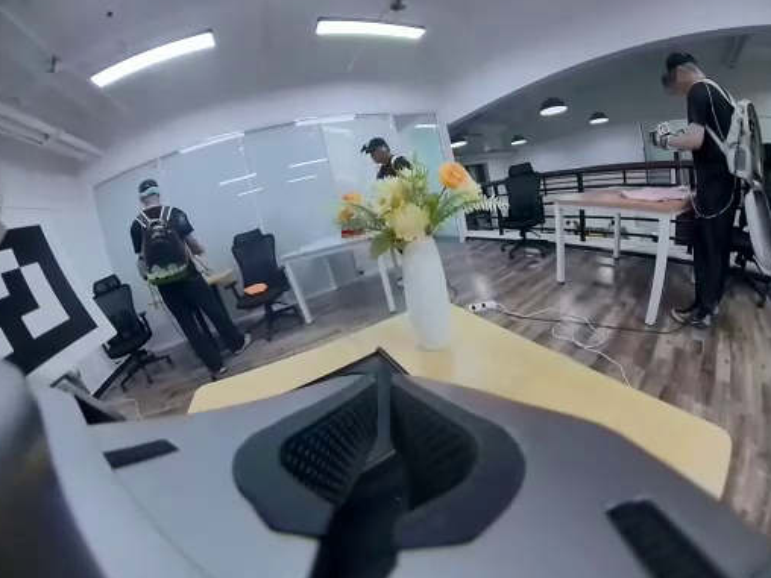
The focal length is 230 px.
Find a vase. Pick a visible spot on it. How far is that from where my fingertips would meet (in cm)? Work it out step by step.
Where the fingertips would meet: at (367, 375), depth ≈ 10.7 cm
Vase: at (427, 292), depth ≈ 32.1 cm
Forward = object depth - fingertip depth = 32.1 - 10.7 = 21.4 cm
Right of the fingertips ≈ 7.1 cm
Down from the fingertips ≈ -1.8 cm
Straight-line distance = √(forward² + right² + down²) = √(21.4² + 7.1² + (-1.8)²) = 22.6 cm
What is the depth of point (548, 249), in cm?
249.5
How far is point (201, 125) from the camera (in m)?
2.140
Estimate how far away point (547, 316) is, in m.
1.359
